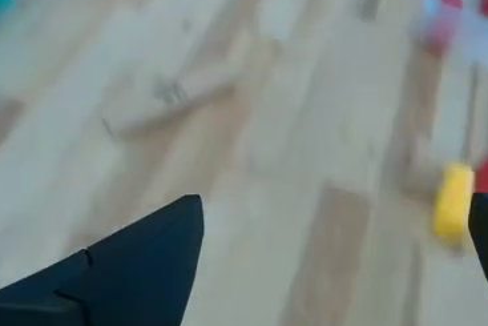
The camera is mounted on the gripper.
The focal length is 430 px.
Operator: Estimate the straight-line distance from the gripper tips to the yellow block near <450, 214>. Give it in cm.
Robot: 28.9 cm
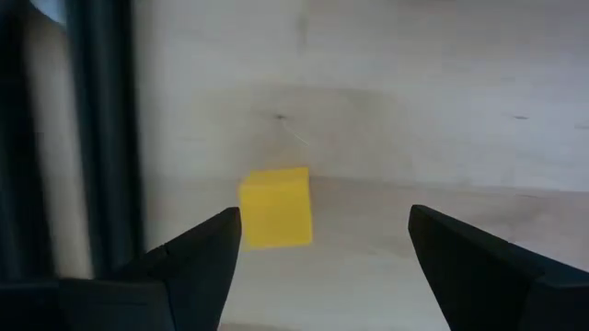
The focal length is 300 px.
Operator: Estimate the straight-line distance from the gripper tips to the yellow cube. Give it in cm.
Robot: 3.5 cm
